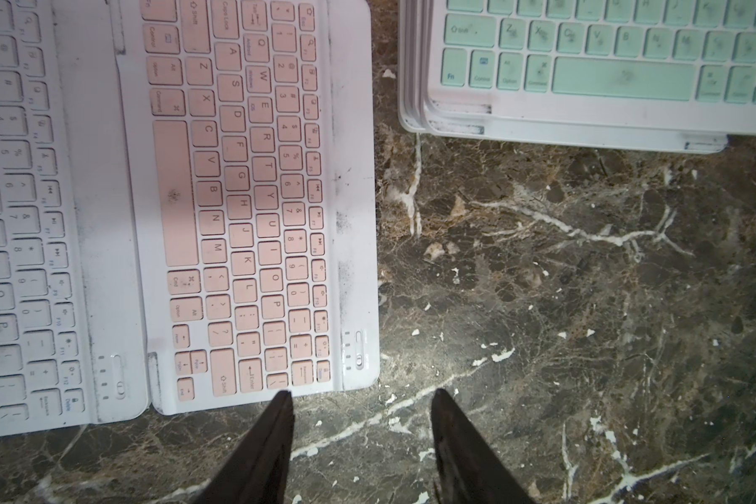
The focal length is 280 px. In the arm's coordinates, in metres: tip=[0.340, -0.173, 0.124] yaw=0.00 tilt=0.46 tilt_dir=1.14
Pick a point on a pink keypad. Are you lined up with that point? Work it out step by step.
Pink keypad: pixel (247, 196)
Spot straight below the gripper: (330, 312)
Offset right in the image ~ -0.053 m
Offset up in the image ~ 0.076 m
Image right, in the arm's axes = (cos(yaw), sin(yaw)) = (cos(0.00), sin(0.00)) = (1.000, 0.000)
Image up, in the arm's axes = (-sin(yaw), cos(yaw)) = (0.000, 1.000)
Move = offset right * image right + offset up * image up = -0.053 * (1.000, 0.000) + 0.076 * (0.000, 1.000) = (-0.053, 0.076) m
Target = tip + move = (0.340, -0.173) + (-0.053, 0.076) = (0.287, -0.097) m
Length of the move = sqrt((-0.053)**2 + 0.076**2) = 0.093 m
Lined up (within 0.02 m)? 0.093 >= 0.02, so no
